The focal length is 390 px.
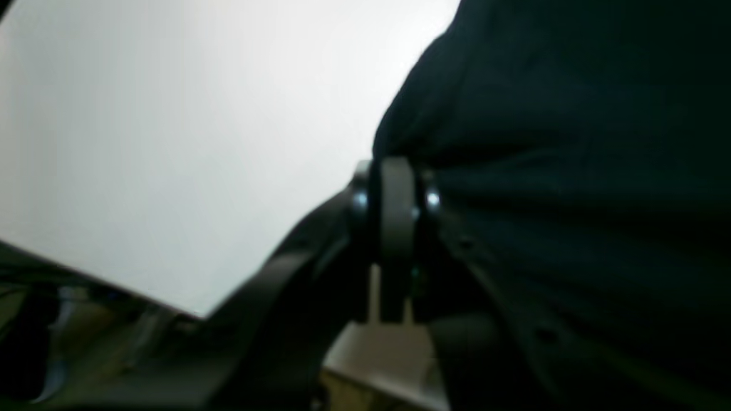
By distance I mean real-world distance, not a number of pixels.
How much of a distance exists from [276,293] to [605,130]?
159 mm

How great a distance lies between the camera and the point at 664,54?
0.564 feet

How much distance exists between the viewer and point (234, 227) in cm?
19.2

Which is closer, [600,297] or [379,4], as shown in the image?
[600,297]

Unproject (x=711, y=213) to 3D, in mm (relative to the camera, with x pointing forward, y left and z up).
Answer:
(141, -133, -3)

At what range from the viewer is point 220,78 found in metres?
0.219

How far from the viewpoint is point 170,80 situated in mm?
225

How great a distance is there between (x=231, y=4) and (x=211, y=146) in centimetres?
9.2

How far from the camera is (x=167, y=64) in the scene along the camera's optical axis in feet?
0.749

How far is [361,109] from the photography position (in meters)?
0.200

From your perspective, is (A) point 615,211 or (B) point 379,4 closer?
(A) point 615,211

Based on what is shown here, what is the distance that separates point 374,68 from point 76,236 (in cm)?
17.6

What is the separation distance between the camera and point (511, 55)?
0.184m

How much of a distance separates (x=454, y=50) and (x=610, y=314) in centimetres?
13.4

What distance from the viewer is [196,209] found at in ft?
0.649

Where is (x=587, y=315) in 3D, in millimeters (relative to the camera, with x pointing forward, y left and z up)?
(144, -85, -43)

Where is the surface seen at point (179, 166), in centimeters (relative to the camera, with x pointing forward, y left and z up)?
(20.7, 9.6, 2.0)

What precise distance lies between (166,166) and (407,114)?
129 mm

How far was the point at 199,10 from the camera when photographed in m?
0.237

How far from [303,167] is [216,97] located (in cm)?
6.7
